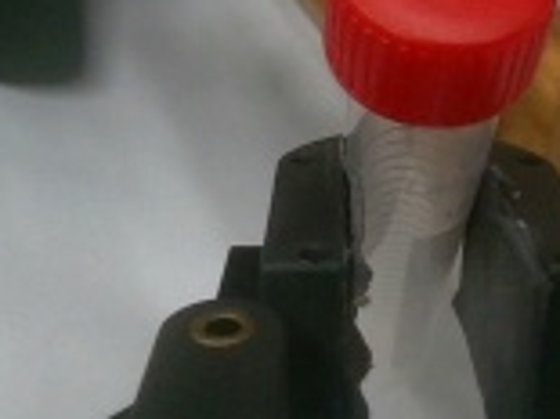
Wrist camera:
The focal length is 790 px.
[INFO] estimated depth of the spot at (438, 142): 0.068 meters
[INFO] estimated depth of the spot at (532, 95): 0.230 meters
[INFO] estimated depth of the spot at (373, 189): 0.078 meters
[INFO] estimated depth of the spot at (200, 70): 0.272 meters
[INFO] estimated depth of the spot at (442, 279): 0.093 meters
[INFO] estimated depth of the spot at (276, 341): 0.068 meters
